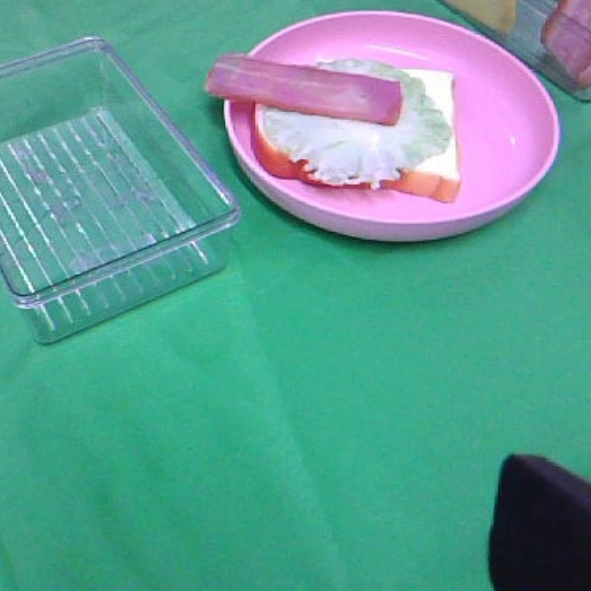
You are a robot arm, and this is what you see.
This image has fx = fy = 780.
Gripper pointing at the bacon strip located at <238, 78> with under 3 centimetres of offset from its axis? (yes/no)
no
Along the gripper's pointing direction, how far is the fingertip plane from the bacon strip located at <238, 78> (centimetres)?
43.2 centimetres in the pointing direction.
